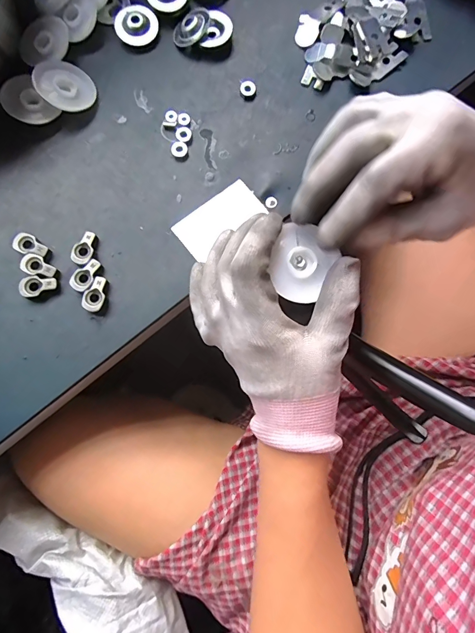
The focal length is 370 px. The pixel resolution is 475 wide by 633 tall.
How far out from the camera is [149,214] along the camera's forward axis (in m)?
0.319

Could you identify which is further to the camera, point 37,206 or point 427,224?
point 37,206

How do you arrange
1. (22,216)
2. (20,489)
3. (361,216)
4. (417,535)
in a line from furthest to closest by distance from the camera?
(20,489) → (22,216) → (417,535) → (361,216)

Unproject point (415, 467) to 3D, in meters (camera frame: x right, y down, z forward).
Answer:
(0.150, 0.127, 0.312)

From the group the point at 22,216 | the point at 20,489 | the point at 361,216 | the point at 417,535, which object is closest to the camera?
the point at 361,216

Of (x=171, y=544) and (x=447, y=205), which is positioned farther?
(x=171, y=544)

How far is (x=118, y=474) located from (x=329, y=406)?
0.215 meters

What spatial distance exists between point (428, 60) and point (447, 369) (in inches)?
11.91

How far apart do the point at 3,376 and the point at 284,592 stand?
256 mm

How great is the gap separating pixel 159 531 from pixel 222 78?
0.424 m

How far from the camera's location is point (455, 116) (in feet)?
0.586

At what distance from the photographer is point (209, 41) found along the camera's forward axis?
0.342 meters

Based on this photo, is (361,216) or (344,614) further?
(344,614)

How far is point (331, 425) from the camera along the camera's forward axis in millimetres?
237

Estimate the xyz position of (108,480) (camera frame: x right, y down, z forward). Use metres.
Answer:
(-0.117, 0.149, 0.334)

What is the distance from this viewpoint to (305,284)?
22.8cm

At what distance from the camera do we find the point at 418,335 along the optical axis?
17.94 inches

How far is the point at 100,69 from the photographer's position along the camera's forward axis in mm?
344

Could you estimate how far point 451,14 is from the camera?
364 millimetres

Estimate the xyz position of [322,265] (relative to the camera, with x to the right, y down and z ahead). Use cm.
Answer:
(5.3, -3.2, 23.0)

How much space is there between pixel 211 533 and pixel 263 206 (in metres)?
0.298

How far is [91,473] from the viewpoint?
0.334m

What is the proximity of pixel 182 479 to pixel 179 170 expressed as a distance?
288mm
